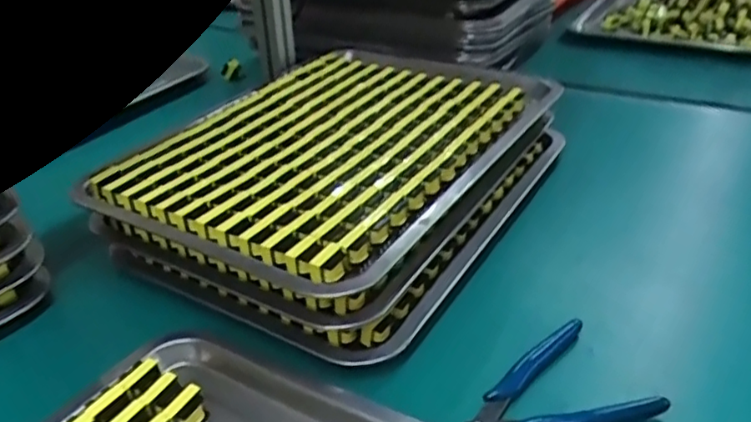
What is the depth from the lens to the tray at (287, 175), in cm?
54.7
